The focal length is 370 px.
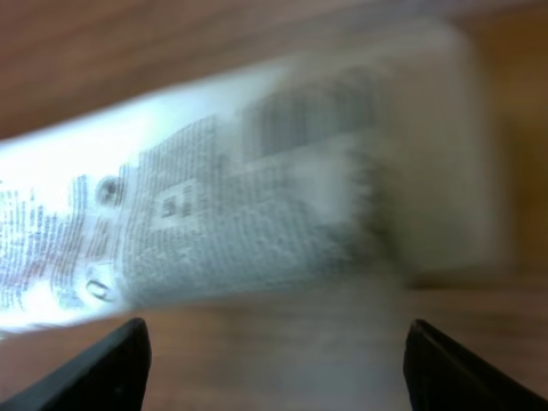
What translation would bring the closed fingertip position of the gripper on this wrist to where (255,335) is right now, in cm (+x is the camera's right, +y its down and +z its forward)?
(-0.7, 1.0, 3.4)

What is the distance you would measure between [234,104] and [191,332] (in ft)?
0.270

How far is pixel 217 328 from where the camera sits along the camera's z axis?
13.1 cm

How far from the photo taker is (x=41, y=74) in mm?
121

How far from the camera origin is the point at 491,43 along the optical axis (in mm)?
90

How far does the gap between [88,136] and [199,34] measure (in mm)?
51

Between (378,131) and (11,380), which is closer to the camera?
(378,131)

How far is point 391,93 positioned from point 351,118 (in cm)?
1.2

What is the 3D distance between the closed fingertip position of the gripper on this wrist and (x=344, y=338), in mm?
35

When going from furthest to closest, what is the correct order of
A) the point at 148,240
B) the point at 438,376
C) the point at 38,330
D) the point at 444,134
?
1. the point at 38,330
2. the point at 148,240
3. the point at 444,134
4. the point at 438,376

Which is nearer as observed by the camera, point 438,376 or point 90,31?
point 438,376

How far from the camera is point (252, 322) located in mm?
127

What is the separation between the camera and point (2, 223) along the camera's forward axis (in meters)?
0.141

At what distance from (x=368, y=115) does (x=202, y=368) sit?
0.106 metres

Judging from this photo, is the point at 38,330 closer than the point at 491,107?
No

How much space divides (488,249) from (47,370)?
17.6cm

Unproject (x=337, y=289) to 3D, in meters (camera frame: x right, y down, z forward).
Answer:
(0.020, 0.026, 0.117)

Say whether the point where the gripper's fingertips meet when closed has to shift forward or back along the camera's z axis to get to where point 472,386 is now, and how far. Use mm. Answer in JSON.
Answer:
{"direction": "back", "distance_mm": 32}

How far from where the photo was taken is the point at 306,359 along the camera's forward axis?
0.126 m

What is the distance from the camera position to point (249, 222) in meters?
0.118

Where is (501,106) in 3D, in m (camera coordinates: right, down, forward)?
(0.058, -0.025, 0.093)

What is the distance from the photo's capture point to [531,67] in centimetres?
8.9

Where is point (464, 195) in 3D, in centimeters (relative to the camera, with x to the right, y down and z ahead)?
(5.2, -0.3, 10.1)

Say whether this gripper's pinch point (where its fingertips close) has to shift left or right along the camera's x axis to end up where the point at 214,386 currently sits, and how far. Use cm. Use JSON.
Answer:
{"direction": "left", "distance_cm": 2.3}

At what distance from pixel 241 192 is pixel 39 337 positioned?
11.3 cm

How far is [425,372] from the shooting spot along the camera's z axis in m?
0.082

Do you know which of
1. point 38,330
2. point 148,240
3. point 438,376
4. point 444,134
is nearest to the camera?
point 438,376
